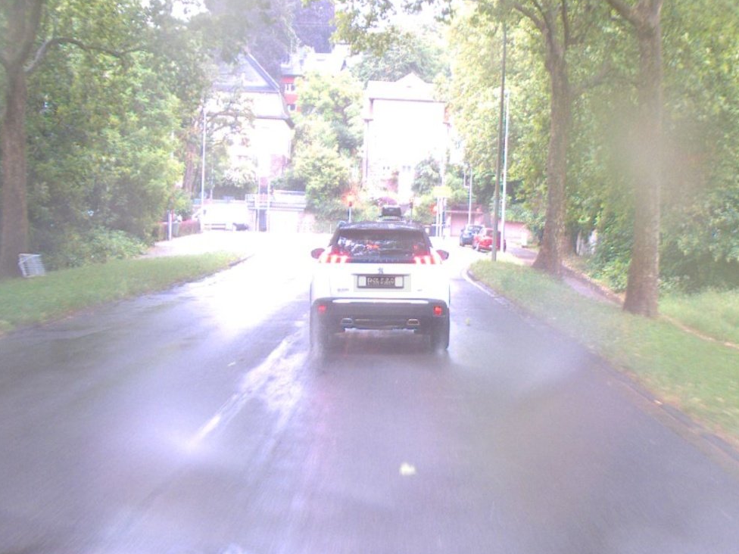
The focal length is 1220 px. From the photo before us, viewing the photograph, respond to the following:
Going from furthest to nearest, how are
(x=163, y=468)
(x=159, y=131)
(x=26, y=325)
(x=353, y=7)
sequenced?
(x=159, y=131) → (x=353, y=7) → (x=26, y=325) → (x=163, y=468)

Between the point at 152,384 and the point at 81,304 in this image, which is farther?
the point at 81,304

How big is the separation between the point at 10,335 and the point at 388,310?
537 centimetres

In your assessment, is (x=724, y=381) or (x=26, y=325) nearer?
(x=724, y=381)

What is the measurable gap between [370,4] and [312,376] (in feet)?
86.3

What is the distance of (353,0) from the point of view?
3865cm

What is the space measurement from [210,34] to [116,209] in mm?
16283

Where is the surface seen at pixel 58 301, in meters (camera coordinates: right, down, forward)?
(-5.05, 0.38, 20.28)

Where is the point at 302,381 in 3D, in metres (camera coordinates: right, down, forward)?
(-0.65, 0.97, 12.09)

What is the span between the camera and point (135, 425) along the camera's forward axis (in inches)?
368

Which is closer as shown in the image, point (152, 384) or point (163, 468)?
point (163, 468)

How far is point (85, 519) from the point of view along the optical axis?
649 centimetres

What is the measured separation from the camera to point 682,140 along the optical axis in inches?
1560

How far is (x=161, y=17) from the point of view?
119 ft

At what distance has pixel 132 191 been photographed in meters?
52.6

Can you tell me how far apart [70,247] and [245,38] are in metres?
16.8

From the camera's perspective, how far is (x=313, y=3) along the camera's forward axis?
1560 inches

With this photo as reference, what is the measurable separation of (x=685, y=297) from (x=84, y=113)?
75.0 ft

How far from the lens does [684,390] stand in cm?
1099

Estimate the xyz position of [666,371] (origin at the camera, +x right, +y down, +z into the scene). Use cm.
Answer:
(296, 90, 1206)

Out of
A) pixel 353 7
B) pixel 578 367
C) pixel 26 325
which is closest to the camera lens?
pixel 578 367

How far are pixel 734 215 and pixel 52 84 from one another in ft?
81.6

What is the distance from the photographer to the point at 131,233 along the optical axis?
52.4 m
